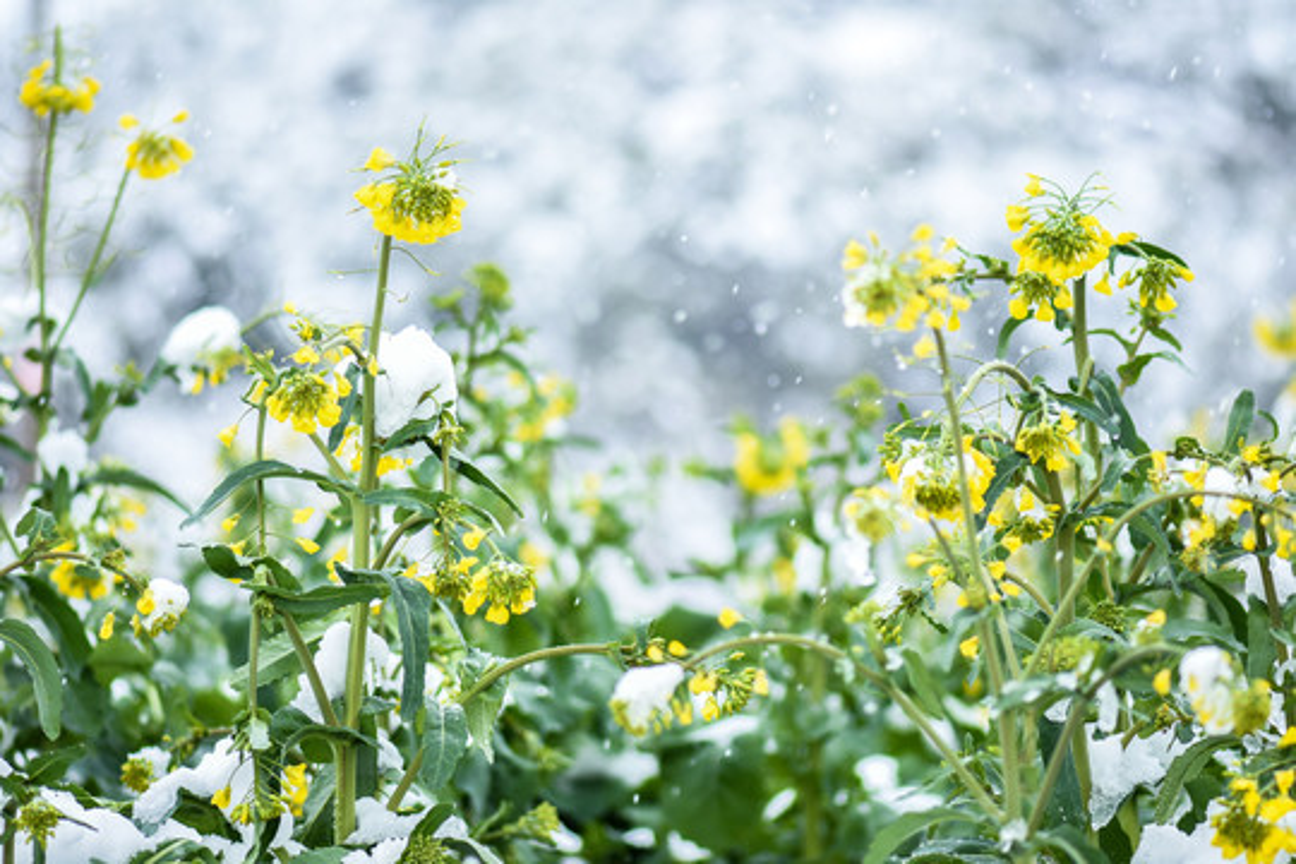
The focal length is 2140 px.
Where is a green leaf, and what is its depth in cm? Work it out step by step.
Position in the image: (265, 474)
Opposite edges: (181, 524), (354, 486)
Span in pixels = sqrt((354 - 181)^2 + (524 - 486)^2) = 177 px
Actual span: about 8.4 cm
Distance = focal length * actual span / span in pixels = 2140 * 8.4 / 177 = 101.6 cm
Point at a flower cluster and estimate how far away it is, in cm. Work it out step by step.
Position in the image: (903, 284)
Opposite edges: (846, 282), (970, 301)
Span in pixels = sqrt((970 - 846)^2 + (301 - 282)^2) = 125 px
Actual span: about 5.6 cm
Distance = focal length * actual span / span in pixels = 2140 * 5.6 / 125 = 95.9 cm
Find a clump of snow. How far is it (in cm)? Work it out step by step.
Position in the image: (411, 380)
Opposite edges: (394, 433), (426, 332)
Span in pixels = sqrt((426 - 394)^2 + (433 - 332)^2) = 106 px
Actual span: about 5.2 cm
Distance = focal length * actual span / span in pixels = 2140 * 5.2 / 106 = 105.0 cm
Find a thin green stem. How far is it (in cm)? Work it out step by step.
Position in the image: (363, 562)
Opposite edges: (339, 841), (382, 236)
Span in pixels = sqrt((382 - 339)^2 + (841 - 236)^2) = 607 px
Actual span: about 30.1 cm
Distance = focal length * actual span / span in pixels = 2140 * 30.1 / 607 = 106.1 cm
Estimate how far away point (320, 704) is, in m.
1.055
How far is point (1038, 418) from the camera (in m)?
1.067
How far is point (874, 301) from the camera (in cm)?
94.9
